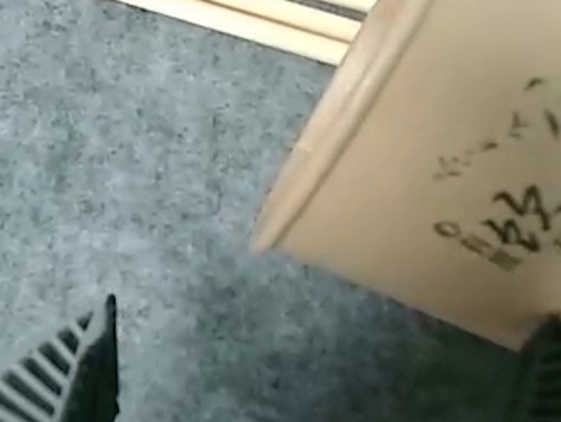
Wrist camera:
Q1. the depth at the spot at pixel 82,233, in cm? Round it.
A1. ~16 centimetres

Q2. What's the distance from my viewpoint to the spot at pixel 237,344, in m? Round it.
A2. ~0.15 metres

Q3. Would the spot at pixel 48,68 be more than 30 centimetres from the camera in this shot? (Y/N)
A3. N

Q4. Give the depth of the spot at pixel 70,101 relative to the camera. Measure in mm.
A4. ~165 millimetres

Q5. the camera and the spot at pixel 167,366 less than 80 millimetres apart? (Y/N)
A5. N

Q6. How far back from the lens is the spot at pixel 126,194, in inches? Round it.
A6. ~6 inches

